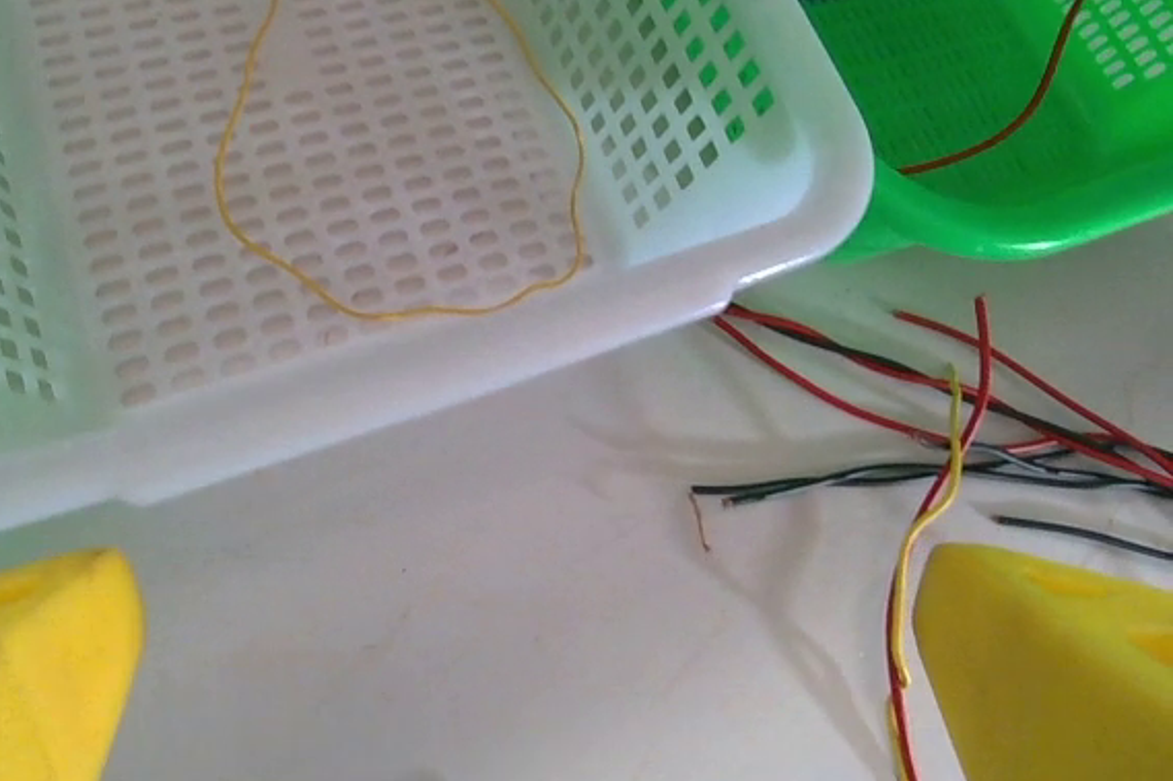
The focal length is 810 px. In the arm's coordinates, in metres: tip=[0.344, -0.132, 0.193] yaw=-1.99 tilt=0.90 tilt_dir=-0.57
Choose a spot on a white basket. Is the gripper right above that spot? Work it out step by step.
White basket: pixel (71, 345)
Going straight down, the gripper lands at: (422, 634)
Error right in the image ≈ -0.116 m
Error up in the image ≈ 0.084 m
Image right, in the arm's axes = (cos(yaw), sin(yaw)) = (cos(-1.99), sin(-1.99)) = (-0.407, -0.913)
Image up, in the arm's axes = (-sin(yaw), cos(yaw)) = (0.913, -0.407)
Move = error right * image right + error up * image up = -0.116 * (-0.407, -0.913) + 0.084 * (0.913, -0.407) = (0.124, 0.072) m
Target = tip + move = (0.344, -0.132) + (0.124, 0.072) = (0.468, -0.060) m
Distance to move = sqrt(0.124^2 + 0.072^2) = 0.143 m
Lined up (within 0.02 m)? 0.143 >= 0.02, so no
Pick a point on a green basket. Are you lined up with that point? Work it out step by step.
Green basket: pixel (941, 42)
Going straight down, the gripper lands at: (422, 634)
Error right in the image ≈ 0.233 m
Error up in the image ≈ 0.258 m
Image right, in the arm's axes = (cos(yaw), sin(yaw)) = (cos(-1.99), sin(-1.99)) = (-0.407, -0.913)
Image up, in the arm's axes = (-sin(yaw), cos(yaw)) = (0.913, -0.407)
Move = error right * image right + error up * image up = 0.233 * (-0.407, -0.913) + 0.258 * (0.913, -0.407) = (0.141, -0.318) m
Target = tip + move = (0.344, -0.132) + (0.141, -0.318) = (0.485, -0.450) m
Distance to move = sqrt(0.141^2 + (-0.318)^2) = 0.348 m
Lined up (within 0.02 m)? 0.348 >= 0.02, so no
